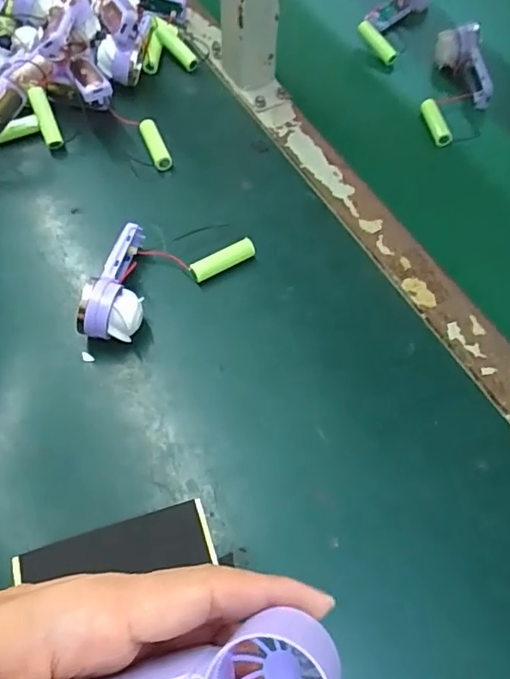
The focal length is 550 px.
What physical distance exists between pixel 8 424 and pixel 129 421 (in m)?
0.074

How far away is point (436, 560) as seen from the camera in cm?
31.5

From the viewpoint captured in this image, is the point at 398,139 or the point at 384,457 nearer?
the point at 384,457

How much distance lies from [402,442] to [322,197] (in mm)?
213

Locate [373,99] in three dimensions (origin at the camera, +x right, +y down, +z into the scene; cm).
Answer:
(11.8, -23.9, 54.2)

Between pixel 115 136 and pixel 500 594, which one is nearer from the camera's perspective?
pixel 500 594

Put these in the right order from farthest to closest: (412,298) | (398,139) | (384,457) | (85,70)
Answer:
(398,139) → (85,70) → (412,298) → (384,457)

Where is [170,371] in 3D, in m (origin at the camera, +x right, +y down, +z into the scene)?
(-0.057, 0.022, 0.368)

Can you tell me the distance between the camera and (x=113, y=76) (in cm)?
49.5

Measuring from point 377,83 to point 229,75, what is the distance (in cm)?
14.5

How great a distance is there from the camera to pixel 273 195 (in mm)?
443

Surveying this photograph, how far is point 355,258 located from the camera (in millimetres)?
420

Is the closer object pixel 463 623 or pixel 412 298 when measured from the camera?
pixel 463 623

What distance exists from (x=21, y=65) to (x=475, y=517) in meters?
0.491

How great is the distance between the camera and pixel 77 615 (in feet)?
0.543

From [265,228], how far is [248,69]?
0.183m

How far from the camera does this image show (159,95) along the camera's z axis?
1.608 feet

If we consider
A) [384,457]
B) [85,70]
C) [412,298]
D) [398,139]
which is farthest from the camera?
[398,139]

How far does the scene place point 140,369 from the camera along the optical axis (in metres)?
0.368

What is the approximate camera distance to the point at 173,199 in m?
0.442

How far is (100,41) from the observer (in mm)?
493

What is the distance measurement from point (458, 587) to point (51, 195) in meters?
0.407

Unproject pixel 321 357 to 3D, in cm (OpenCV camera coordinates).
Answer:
(4.5, 1.3, 37.2)
